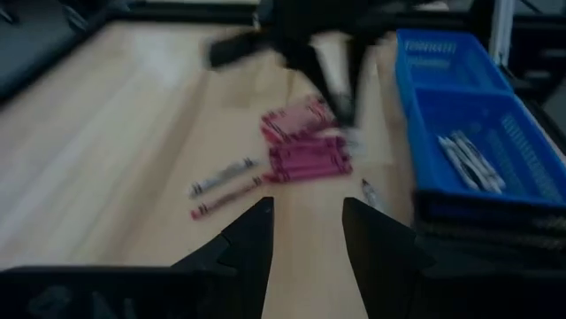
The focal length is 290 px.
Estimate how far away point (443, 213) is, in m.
0.236
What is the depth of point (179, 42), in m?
0.524
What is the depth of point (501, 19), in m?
0.465
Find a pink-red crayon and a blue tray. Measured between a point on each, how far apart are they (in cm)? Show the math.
Pink-red crayon: at (205, 208), depth ≈ 27.6 cm
Blue tray: at (445, 62), depth ≈ 44.2 cm
Gap in the image plane ≈ 38.2 cm
Depth gap = 44.2 - 27.6 = 16.6 cm
Total distance = sqrt(gap in the image plane^2 + depth gap^2) = sqrt(38.2^2 + 16.6^2) = 41.7 cm
